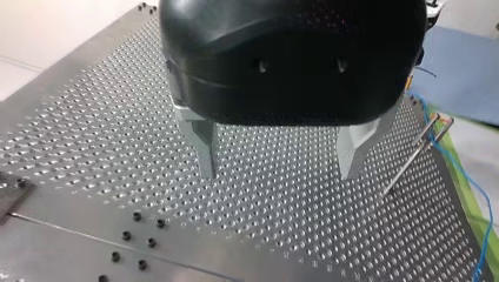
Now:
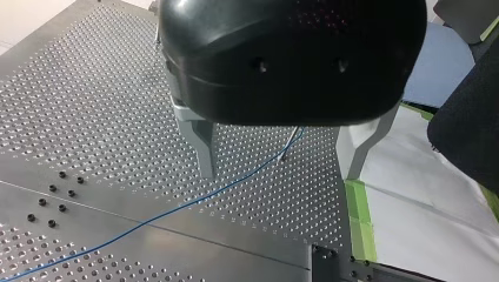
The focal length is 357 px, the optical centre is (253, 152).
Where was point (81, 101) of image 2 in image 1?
[147, 122]
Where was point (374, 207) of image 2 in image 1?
out of view
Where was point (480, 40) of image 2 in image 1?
out of view
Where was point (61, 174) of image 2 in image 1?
[135, 216]
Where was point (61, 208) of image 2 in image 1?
[141, 265]
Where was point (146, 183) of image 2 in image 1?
[240, 227]
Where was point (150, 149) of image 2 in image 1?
[236, 182]
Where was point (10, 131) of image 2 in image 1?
[65, 158]
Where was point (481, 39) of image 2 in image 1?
out of view
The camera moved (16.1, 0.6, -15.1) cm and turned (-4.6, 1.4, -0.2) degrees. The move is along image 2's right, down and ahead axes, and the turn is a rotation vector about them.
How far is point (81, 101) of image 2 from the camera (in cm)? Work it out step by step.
In image 1: (147, 122)
Lens distortion: small
With the camera's turn undone = (147, 122) rotated by (4.6, -1.4, 0.2) degrees = (136, 92)
Shift in x = 136 - 81 = 55 px
Pixels from centre = 136 - 253 = -117 px
Depth = (focal length * move right - pixels from centre * move ahead) / shift = (357 * 16.1 - (-117) * (-15.1)) / 55 = (5747.7 - 1766.7) / 55 = 3981 / 55 = 72.4 cm
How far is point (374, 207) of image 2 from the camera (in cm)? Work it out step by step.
In image 1: out of view, so can't triangulate
Estimated depth ~ 78.2 cm
